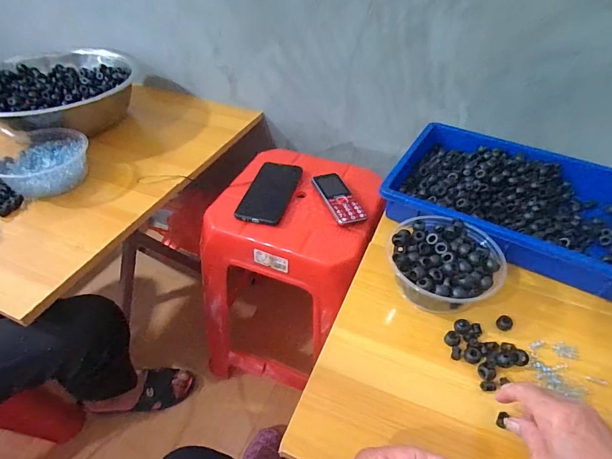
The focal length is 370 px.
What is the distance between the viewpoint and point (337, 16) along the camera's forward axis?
643mm

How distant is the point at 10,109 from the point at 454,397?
3.080ft

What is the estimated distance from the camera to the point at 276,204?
0.64m

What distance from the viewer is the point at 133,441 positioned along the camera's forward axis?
813 mm

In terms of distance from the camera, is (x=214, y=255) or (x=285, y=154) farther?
(x=285, y=154)

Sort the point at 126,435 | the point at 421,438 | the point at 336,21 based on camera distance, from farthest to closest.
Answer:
the point at 126,435, the point at 336,21, the point at 421,438

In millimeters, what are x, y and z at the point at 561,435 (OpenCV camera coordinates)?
(193, 156, 267)

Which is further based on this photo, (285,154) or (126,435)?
(126,435)

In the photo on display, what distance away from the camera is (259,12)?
701 millimetres

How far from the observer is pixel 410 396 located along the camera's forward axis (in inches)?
14.75

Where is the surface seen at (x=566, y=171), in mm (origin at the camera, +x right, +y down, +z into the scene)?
(421, -93, 592)

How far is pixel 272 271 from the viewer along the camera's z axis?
0.60m

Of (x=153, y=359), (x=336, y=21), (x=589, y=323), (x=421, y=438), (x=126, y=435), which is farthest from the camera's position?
(x=153, y=359)

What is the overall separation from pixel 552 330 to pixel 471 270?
0.13 m

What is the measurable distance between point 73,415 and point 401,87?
95.8 cm

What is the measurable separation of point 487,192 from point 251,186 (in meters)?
0.39

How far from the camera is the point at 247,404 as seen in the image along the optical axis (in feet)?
2.77

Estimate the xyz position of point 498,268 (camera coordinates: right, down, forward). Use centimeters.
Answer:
(22.2, 4.6, 41.8)

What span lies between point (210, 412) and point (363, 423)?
23.77 inches

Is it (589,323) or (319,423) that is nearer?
(319,423)

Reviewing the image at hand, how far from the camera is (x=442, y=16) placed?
58.6cm

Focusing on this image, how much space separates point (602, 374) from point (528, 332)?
0.08 metres

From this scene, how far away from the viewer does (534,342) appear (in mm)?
405
